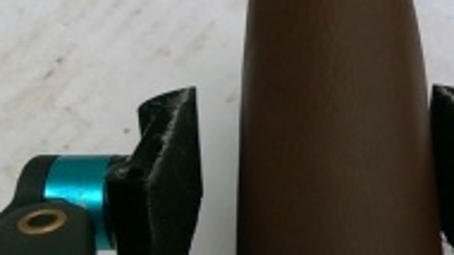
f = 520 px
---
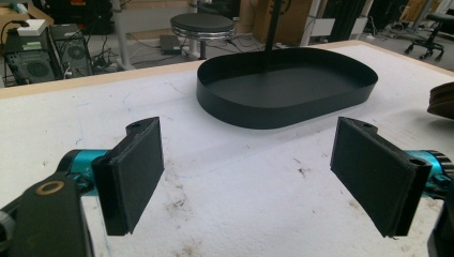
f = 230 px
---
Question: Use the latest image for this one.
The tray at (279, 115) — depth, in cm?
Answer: Relative to the camera, the tray at (279, 115) sits at a depth of 26.4cm.

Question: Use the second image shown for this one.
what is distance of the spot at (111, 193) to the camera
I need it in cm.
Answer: From the lens, the spot at (111, 193) is about 6.9cm away.

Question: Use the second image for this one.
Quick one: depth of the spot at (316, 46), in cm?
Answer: The camera is separated from the spot at (316, 46) by 57.4cm.

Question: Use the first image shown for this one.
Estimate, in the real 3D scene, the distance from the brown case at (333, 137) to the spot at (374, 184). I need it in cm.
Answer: Going straight from the brown case at (333, 137) to the spot at (374, 184) covers 1.0cm.

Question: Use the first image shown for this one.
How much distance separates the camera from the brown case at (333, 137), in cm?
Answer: Measured from the camera, the brown case at (333, 137) is 8.3cm away.

